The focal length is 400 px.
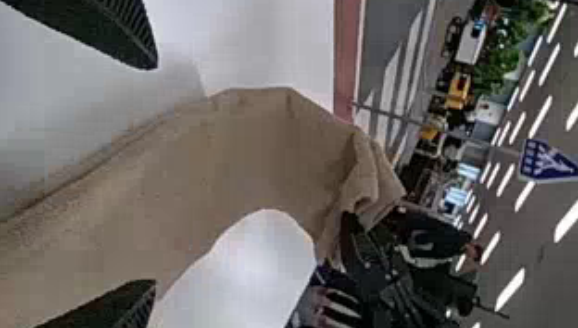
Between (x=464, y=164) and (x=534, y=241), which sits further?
(x=464, y=164)

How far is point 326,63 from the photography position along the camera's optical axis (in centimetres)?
56.0

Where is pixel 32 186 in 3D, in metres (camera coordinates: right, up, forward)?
(-0.143, -0.013, 0.233)

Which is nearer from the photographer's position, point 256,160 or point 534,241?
point 256,160

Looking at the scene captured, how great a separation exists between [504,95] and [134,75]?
8384 mm

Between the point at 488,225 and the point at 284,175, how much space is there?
25.346 ft

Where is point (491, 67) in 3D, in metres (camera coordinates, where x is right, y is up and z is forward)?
(3.903, 1.855, 7.457)

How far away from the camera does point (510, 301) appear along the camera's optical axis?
557.0cm

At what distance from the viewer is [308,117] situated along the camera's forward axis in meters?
0.351

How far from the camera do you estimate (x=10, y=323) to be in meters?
0.230

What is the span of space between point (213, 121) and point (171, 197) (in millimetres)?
67

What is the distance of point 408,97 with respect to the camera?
5889 millimetres

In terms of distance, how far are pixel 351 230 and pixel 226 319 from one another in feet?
0.871

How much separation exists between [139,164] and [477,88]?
8.326m

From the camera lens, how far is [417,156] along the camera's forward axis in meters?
7.634

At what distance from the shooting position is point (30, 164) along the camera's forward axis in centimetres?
22.8

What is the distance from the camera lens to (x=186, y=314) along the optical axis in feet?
1.445

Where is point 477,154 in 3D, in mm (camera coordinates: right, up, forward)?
(3541, 175, 7294)

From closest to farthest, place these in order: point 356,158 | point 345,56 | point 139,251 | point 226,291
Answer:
point 139,251 < point 356,158 < point 226,291 < point 345,56

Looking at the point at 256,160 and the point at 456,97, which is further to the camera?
the point at 456,97

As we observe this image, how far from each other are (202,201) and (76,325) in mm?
198

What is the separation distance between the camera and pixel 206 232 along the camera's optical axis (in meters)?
0.360

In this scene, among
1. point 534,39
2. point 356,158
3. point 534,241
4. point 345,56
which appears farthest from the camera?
point 534,39
